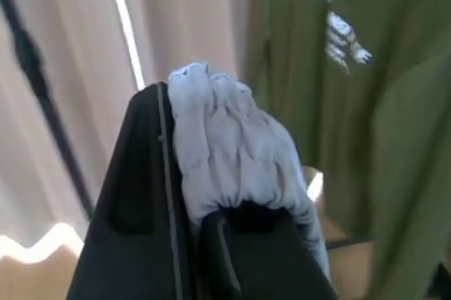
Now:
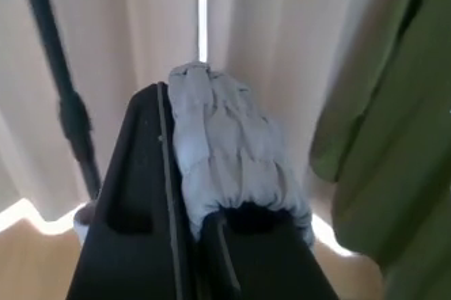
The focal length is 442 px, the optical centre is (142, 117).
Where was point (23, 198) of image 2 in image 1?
[0, 235]
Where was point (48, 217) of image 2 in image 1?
[27, 244]
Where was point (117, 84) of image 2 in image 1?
[63, 77]
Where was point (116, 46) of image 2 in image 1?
[55, 39]
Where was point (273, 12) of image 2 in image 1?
out of view
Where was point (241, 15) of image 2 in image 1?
out of view
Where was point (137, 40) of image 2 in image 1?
[71, 27]
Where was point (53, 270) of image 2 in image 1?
[43, 298]
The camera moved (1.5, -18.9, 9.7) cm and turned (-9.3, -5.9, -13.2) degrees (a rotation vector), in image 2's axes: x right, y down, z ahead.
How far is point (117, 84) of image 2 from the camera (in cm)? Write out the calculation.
Same point in image 1: (63, 77)
Lens distortion: small
With the camera's turn undone = (63, 77) rotated by (9.3, 5.9, 13.2) degrees = (127, -8)
Disparity in y = -8 - 84 = -92 px
Pixels from centre = -8 - 117 = -125 px
Depth = (focal length * move down - pixels from centre * move ahead) / disparity = (442 * (-18.9) - (-125) * 9.7) / (-92) = (-8353.8 - (-1212.5)) / (-92) = -7141.3 / (-92) = 77.6 cm
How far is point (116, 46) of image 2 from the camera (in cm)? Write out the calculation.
Same point in image 1: (55, 39)
Lens distortion: small
With the camera's turn undone = (55, 39) rotated by (9.3, 5.9, 13.2) degrees = (127, -49)
Disparity in y = -49 - 46 = -95 px
Pixels from centre = -49 - 117 = -166 px
Depth = (focal length * move down - pixels from centre * move ahead) / disparity = (442 * (-18.9) - (-166) * 9.7) / (-95) = (-8353.8 - (-1610.2)) / (-95) = -6743.6 / (-95) = 71.0 cm
